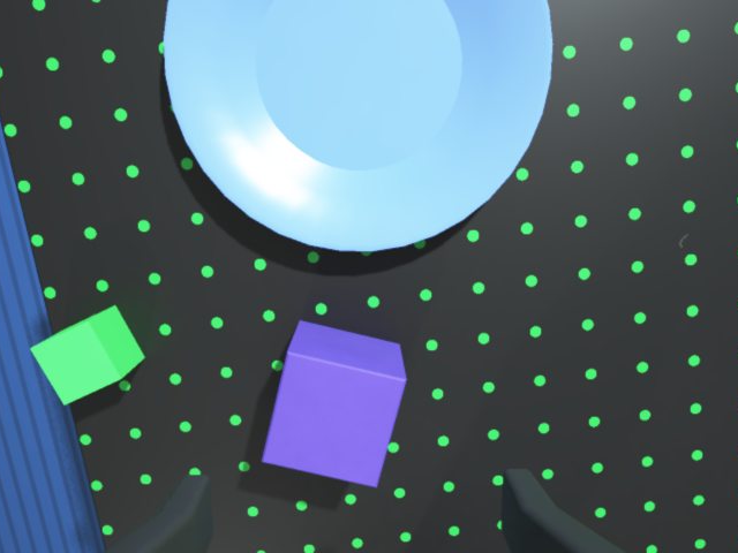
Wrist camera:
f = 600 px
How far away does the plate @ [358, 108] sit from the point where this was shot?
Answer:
It's about 30.6 centimeters away.
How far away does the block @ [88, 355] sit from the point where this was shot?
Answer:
It's about 29.9 centimeters away.
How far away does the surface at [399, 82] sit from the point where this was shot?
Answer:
It's about 30.4 centimeters away.
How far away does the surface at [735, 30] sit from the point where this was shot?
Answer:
It's about 30.4 centimeters away.
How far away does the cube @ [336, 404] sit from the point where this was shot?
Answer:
It's about 28.0 centimeters away.
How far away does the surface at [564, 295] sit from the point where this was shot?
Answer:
It's about 33.0 centimeters away.
